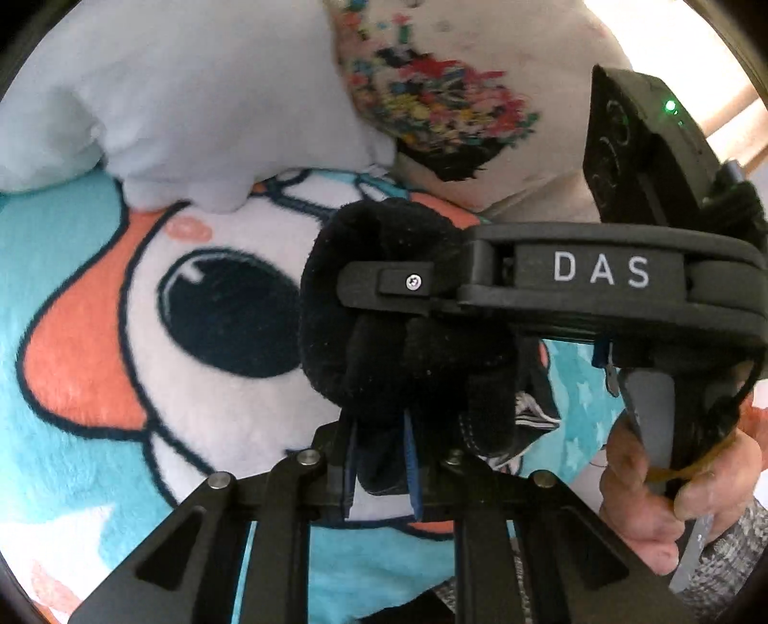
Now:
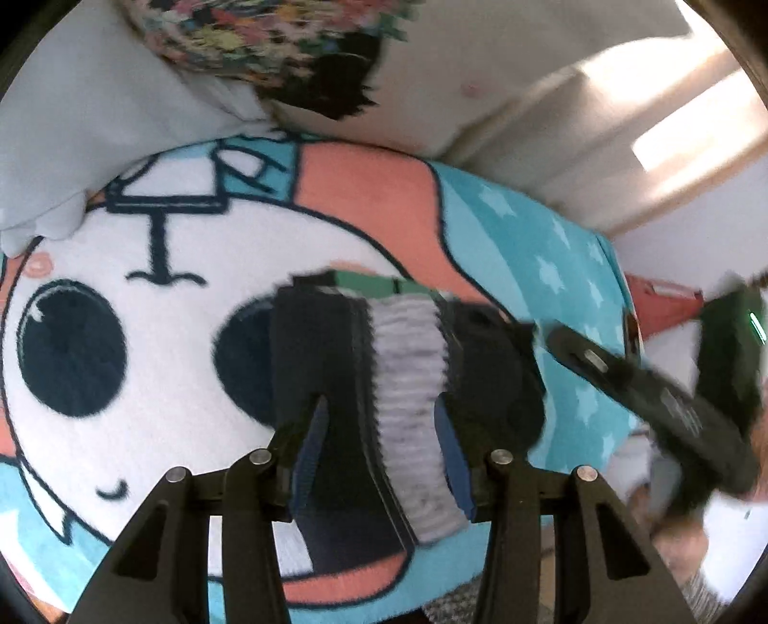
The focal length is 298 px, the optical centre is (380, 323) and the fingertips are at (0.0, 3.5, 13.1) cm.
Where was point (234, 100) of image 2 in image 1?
[379, 147]
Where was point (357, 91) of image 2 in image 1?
[471, 169]
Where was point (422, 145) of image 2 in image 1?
[480, 205]
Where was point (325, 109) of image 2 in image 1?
[442, 173]
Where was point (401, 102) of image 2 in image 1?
[489, 180]
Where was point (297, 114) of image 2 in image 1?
[415, 169]
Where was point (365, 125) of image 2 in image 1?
[457, 188]
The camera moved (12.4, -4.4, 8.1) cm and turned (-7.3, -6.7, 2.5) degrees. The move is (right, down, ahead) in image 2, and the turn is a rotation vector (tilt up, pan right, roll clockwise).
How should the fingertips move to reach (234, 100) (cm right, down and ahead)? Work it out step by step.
Same point in image 1: (379, 147)
Lens distortion: too large to triangulate
Depth by eye ≈ 15.0 cm
Right of the camera ≈ -10.5 cm
Down from the camera ≈ -16.0 cm
From the fingertips = (right, down, depth) − fingertips = (-10.5, -16.0, 15.0) − (0.0, 3.5, 13.1) = (-10.5, -19.5, 1.9) cm
Between the fingers? no
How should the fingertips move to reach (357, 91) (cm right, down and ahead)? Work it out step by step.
Same point in image 1: (471, 169)
Lens distortion: too large to triangulate
Depth by eye ≈ 14.3 cm
Right of the camera ≈ -1.4 cm
Down from the camera ≈ -14.3 cm
From the fingertips = (right, down, depth) − fingertips = (-1.4, -14.3, 14.3) − (0.0, 3.5, 13.1) = (-1.4, -17.8, 1.2) cm
Between the fingers? no
